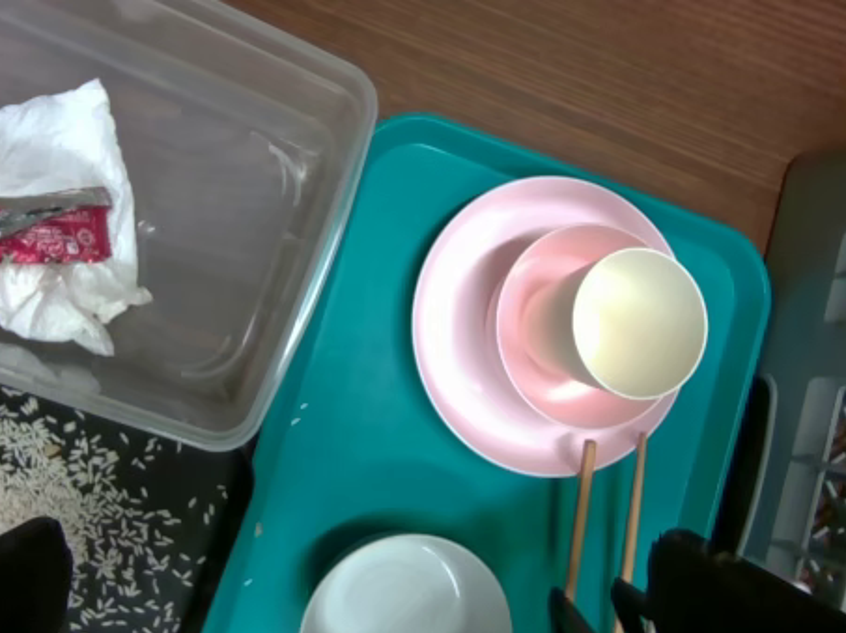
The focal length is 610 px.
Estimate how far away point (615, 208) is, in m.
0.39
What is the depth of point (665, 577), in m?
0.09
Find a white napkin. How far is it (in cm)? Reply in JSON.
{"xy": [38, 148], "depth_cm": 31.8}
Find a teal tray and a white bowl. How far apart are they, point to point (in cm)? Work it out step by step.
Teal tray: pixel (366, 469), depth ≈ 37.5 cm
White bowl: pixel (408, 609), depth ≈ 37.4 cm
Difference in the image plane ≈ 9.0 cm
Depth difference = 37.5 − 37.4 = 0.1 cm
Straight-line distance = √(difference in the image plane² + depth difference²) = √(9.0² + 0.1²) = 9.0 cm
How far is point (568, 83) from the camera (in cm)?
40.6
